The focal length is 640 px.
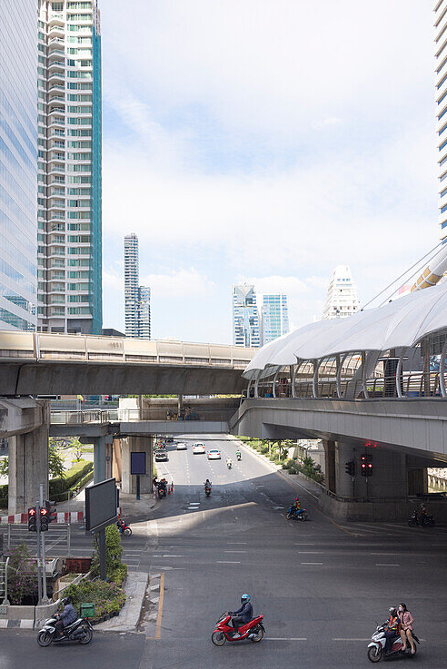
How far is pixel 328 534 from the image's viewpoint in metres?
34.0

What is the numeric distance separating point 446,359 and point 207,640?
1135 cm

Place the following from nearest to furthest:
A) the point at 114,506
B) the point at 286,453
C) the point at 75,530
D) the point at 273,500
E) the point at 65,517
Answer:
the point at 114,506 → the point at 65,517 → the point at 75,530 → the point at 273,500 → the point at 286,453

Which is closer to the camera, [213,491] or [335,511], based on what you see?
[335,511]

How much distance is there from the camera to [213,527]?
36.4 m

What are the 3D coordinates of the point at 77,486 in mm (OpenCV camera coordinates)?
(-12285, 12814, 53237)

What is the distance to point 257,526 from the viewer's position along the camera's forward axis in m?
36.5

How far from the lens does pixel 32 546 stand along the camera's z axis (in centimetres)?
2836

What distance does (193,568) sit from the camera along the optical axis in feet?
86.8

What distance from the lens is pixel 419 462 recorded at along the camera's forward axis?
37891 mm

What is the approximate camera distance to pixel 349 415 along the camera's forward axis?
83.7ft

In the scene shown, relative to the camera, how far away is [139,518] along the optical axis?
39716mm

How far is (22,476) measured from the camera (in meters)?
41.1

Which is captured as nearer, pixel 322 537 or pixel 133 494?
pixel 322 537

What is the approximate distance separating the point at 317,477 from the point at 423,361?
33.3 m

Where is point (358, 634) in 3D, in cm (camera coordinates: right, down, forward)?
(389, 867, 1816)

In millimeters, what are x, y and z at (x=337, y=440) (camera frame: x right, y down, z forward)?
(6577, 6165, 36861)

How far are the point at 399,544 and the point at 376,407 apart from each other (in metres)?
12.0

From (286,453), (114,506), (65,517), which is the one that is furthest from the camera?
(286,453)

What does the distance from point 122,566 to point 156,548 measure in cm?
664

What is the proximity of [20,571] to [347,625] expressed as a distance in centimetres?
1093

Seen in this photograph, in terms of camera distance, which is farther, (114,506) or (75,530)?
(75,530)

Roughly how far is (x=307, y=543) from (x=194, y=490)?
70.4 ft
